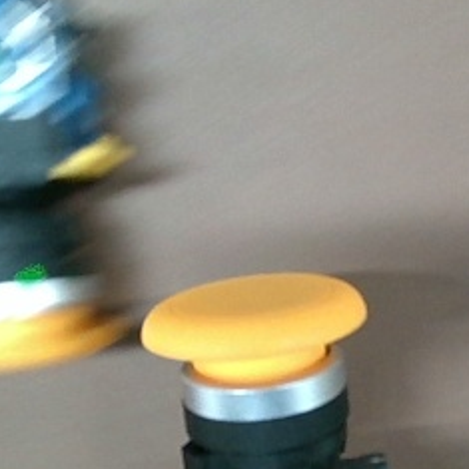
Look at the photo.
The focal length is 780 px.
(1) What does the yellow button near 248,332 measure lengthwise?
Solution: 0.038 meters
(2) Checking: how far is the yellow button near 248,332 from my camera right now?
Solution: 0.130 meters
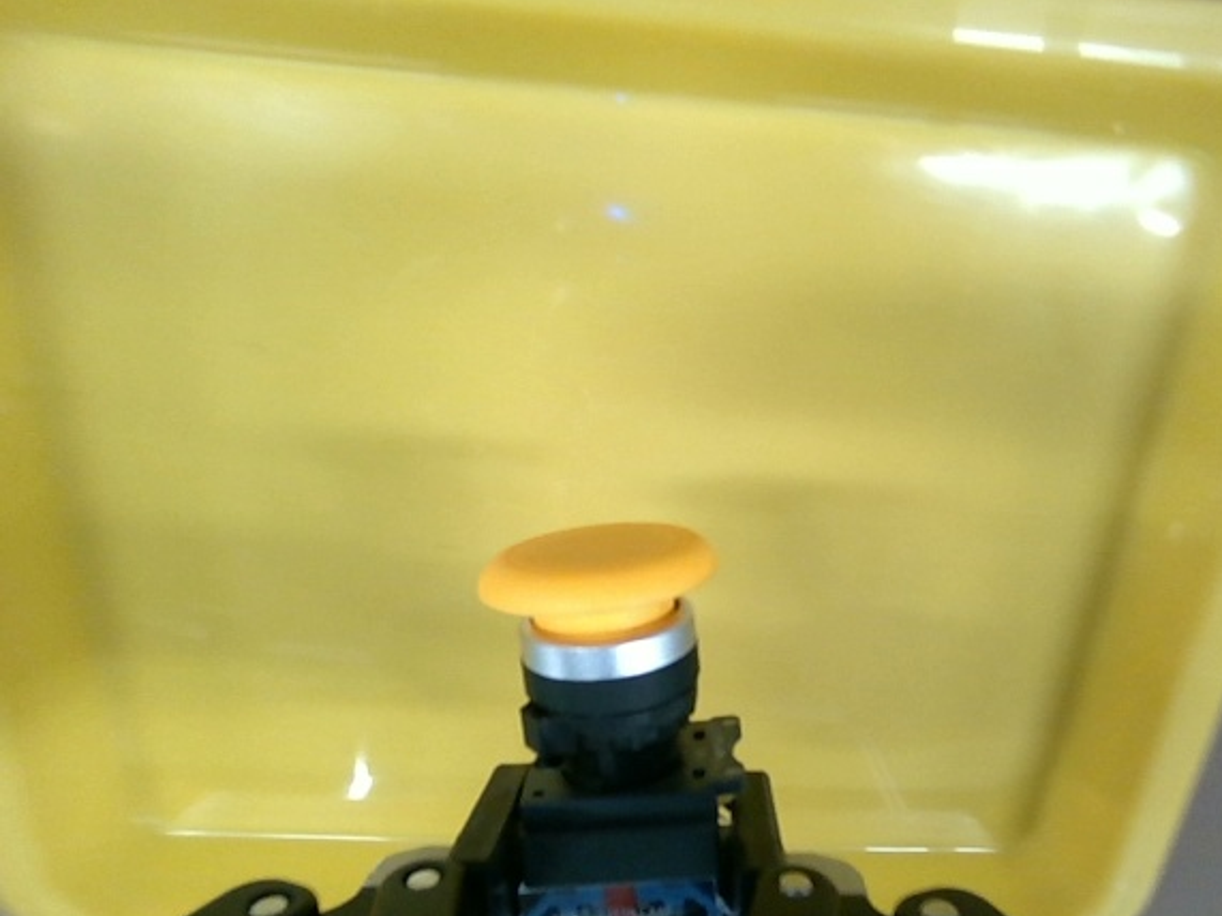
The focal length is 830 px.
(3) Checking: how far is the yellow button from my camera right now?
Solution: 0.132 meters
